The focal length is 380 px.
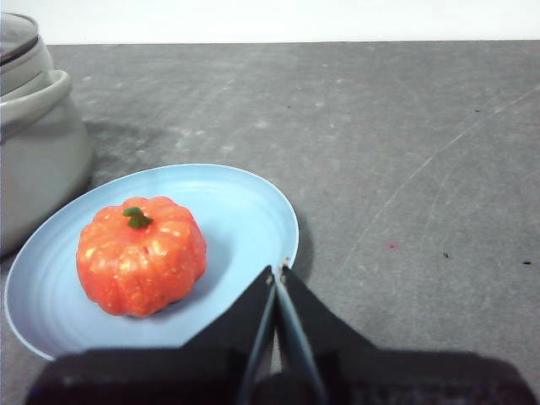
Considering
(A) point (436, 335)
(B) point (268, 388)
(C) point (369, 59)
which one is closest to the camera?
(B) point (268, 388)

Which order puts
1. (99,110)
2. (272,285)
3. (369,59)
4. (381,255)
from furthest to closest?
(369,59)
(99,110)
(381,255)
(272,285)

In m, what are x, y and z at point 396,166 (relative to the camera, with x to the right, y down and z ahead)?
(0.114, -0.033, 0.365)

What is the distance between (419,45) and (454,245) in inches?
18.68

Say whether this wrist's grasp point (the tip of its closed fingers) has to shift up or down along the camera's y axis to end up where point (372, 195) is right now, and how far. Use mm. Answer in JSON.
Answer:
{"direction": "up", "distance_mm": 31}

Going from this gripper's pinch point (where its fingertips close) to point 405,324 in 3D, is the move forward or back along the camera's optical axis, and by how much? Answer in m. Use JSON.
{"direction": "forward", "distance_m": 0.100}

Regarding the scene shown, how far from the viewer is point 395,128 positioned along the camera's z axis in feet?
1.385

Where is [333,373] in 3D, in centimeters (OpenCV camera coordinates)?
(0.9, 2.7, 6.0)

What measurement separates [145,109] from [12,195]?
0.273m

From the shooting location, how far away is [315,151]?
0.399 meters

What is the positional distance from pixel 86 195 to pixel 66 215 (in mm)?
24

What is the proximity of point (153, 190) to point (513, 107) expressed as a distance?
1.334 ft

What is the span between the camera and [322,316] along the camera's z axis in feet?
0.302

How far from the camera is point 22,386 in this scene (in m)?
0.221

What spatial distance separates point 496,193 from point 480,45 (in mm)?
407

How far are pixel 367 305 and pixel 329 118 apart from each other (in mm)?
268

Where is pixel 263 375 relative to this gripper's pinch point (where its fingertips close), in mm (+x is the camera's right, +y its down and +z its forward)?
(-3, 20, -33)

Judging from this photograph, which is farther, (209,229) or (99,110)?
(99,110)

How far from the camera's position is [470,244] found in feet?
0.919

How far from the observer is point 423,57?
0.592 meters

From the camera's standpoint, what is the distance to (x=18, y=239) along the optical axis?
0.945 feet

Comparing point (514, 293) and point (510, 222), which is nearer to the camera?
point (514, 293)

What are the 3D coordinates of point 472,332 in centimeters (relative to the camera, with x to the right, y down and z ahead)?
(11.5, 7.7, 22.6)

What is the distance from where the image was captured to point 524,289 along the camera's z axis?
246mm

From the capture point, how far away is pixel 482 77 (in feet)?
1.683

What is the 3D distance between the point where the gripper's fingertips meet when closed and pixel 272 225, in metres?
0.168

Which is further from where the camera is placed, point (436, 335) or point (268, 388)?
point (436, 335)
